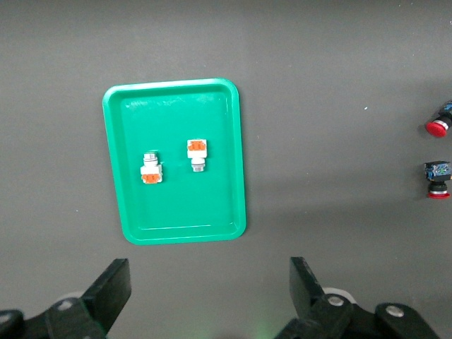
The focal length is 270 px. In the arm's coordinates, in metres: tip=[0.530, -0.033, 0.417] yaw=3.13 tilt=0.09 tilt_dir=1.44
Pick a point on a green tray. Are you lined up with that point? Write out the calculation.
Green tray: pixel (193, 206)
Spot straight below the gripper: (225, 166)
Gap right in the image: about -0.071 m
Gap up in the image: about -0.088 m
Image right, in the arm's axes = (cos(yaw), sin(yaw)) = (cos(3.13), sin(3.13)) = (-1.000, 0.012)
Image up, in the arm's axes = (-sin(yaw), cos(yaw)) = (-0.012, -1.000)
Move = gap right * image right + gap up * image up = -0.071 * (-1.000, 0.012) + (-0.088) * (-0.012, -1.000) = (0.072, 0.087) m
Target = tip + move = (0.530, -0.033) + (0.072, 0.087) = (0.602, 0.054) m
Distance to move = sqrt(0.072^2 + 0.087^2) = 0.113 m
Lined up (within 0.02 m)? 0.113 >= 0.02, so no
